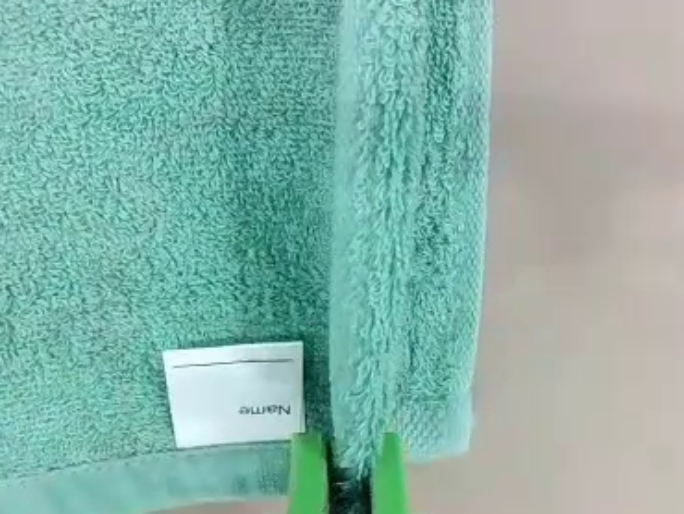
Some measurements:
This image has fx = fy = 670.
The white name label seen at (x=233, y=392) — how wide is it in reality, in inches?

1.2 in

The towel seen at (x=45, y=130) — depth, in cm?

12.4 cm

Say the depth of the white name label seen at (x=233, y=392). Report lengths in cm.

15.0 cm

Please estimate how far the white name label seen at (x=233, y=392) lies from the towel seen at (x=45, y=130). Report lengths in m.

0.071 m

